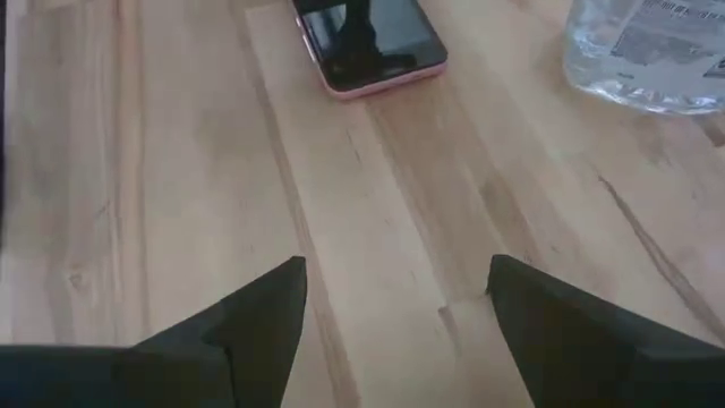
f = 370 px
which one closer to camera, the spot at (694, 299) or the spot at (161, 115)? -> The spot at (694, 299).
how far between the spot at (553, 241) and the spot at (536, 198) -> Approximately 22 millimetres.
How far is the spot at (36, 132) to the spot at (161, 115)? -> Approximately 65 millimetres.
How far do you reckon the spot at (230, 198) is from the spot at (694, 299)? -> Approximately 220 millimetres.
Less than 400 millimetres between the lens and the spot at (536, 198)? Reply YES or NO. -> YES.
